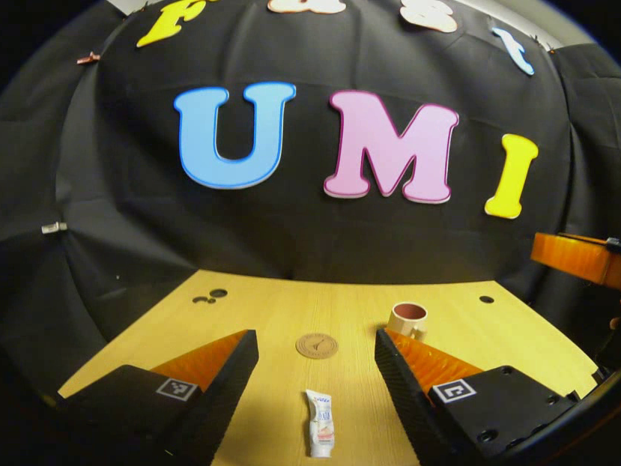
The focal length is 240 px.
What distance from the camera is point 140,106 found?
1.654 ft

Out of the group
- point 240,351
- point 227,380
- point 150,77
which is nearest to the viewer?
point 227,380

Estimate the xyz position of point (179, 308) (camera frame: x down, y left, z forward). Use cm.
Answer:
(22.5, 34.5, 53.5)

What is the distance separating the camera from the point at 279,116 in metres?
0.54

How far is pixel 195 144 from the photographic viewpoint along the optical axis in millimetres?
558

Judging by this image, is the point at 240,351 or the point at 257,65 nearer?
the point at 240,351

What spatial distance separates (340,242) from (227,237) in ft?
1.08

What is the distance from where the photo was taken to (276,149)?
571mm

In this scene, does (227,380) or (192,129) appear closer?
(227,380)

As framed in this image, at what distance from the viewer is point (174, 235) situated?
0.66 meters

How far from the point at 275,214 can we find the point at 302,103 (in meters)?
0.34

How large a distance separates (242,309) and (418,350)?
54.2cm

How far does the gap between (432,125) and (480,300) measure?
61.7 cm

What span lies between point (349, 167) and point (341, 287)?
39.9cm

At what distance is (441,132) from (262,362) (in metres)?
0.77

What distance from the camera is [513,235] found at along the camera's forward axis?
638 mm

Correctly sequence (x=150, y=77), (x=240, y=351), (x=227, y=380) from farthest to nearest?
(x=150, y=77)
(x=240, y=351)
(x=227, y=380)

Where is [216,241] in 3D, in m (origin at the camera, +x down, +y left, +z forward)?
(0.031, 0.285, 0.686)

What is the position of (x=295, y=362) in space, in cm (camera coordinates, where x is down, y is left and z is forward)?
(28.4, 3.1, 40.0)

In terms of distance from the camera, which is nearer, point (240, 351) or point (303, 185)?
point (240, 351)

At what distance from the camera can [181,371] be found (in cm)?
8.5

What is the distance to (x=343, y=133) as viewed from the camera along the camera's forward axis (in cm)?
55.9

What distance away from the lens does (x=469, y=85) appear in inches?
18.53
